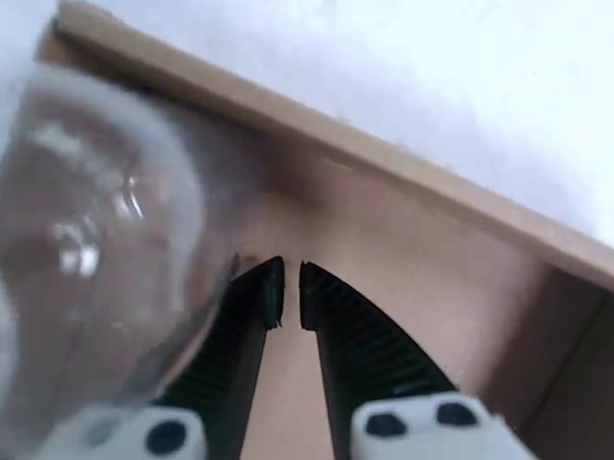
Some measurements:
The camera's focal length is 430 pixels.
The spot at pixel (362, 366) or the bottle at (96, 220): which one is farther away from the camera?
A) the bottle at (96, 220)
B) the spot at pixel (362, 366)
A)
how far the bottle at (96, 220) from the spot at pixel (310, 256)
A) 130 millimetres
B) 71 millimetres
B)
In the actual world, the spot at pixel (362, 366) is how far from the spot at pixel (39, 170)?
A) 114 millimetres
B) 79 millimetres
A)
Compute the depth of the spot at pixel (515, 144) in camera coordinates.
A) 16 millimetres
B) 150 millimetres
C) 33 millimetres
D) 71 millimetres
B)
whats closer to the camera the spot at pixel (403, 256) or the spot at pixel (39, 170)
A) the spot at pixel (39, 170)
B) the spot at pixel (403, 256)
A)
the camera and the spot at pixel (534, 31) less than 300 millimetres apart?
A) No
B) Yes
B)
